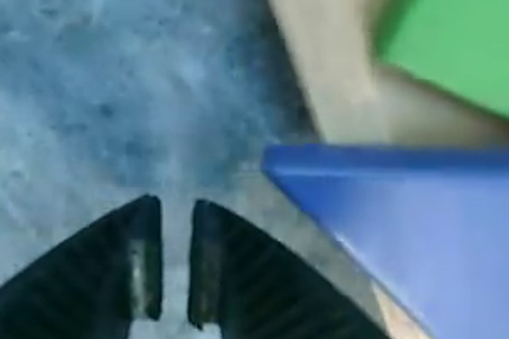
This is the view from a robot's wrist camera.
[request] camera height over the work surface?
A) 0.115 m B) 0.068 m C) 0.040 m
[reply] A) 0.115 m
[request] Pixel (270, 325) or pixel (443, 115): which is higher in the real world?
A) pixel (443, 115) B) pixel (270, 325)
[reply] B) pixel (270, 325)
